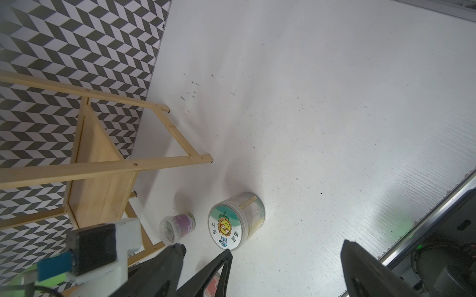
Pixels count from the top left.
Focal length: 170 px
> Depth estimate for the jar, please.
27.8 centimetres.
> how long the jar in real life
11.2 centimetres.
